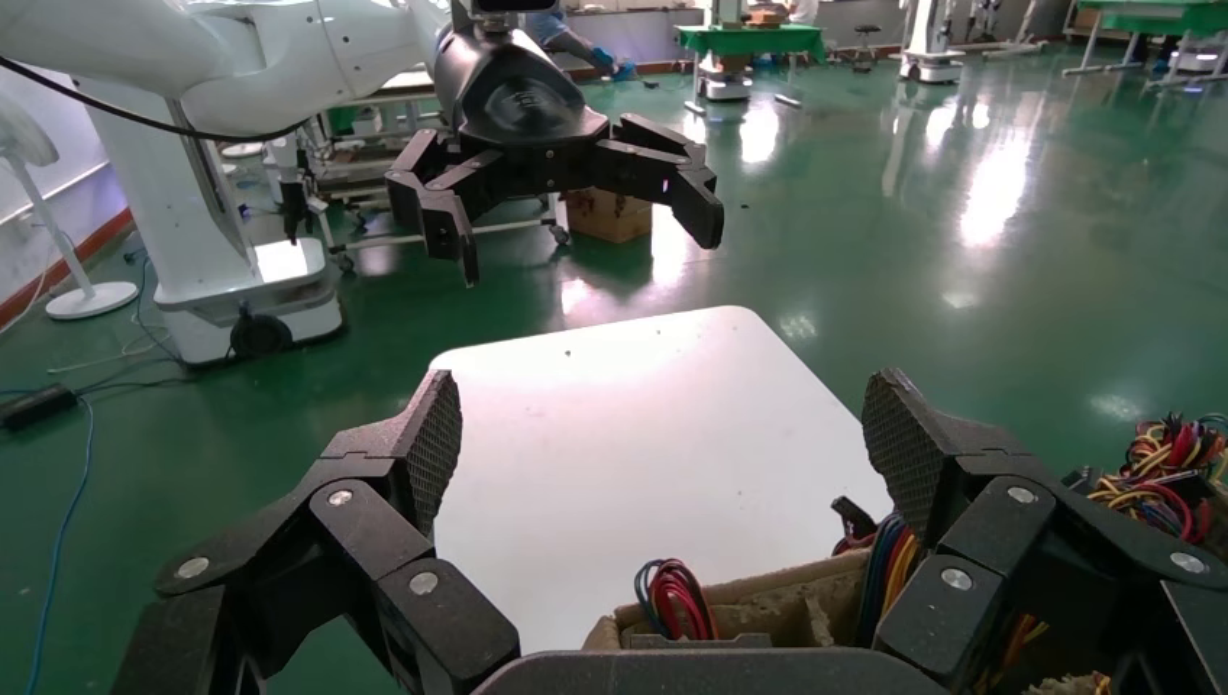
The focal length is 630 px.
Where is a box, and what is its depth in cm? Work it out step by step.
Position in the image: (607, 216)
Endpoints: (567, 207), (650, 226)
Span in pixels = sqrt((650 - 567)^2 + (226 - 207)^2) = 85 px
Real span ≈ 44.7 cm
Depth = focal length * real span / span in pixels = 630 * 44.7 / 85 = 331.3 cm
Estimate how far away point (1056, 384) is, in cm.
211.6
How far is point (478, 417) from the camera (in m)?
0.890
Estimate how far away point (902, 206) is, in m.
3.506
